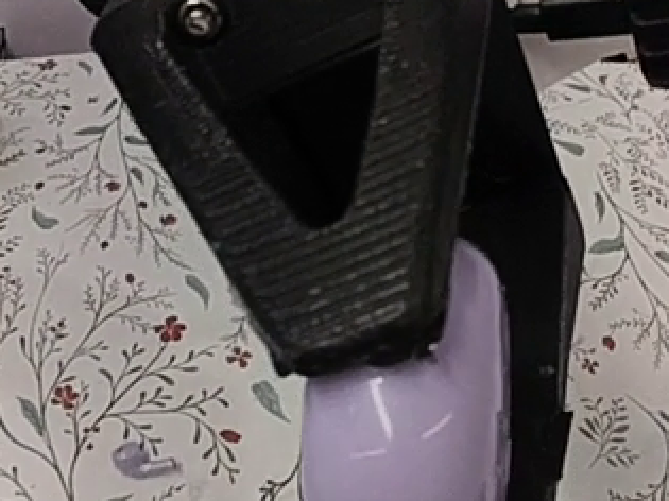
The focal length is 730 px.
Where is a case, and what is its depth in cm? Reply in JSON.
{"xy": [404, 480], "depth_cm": 6.3}
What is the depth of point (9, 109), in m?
0.537
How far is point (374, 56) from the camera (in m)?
0.110
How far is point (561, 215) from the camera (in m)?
0.145
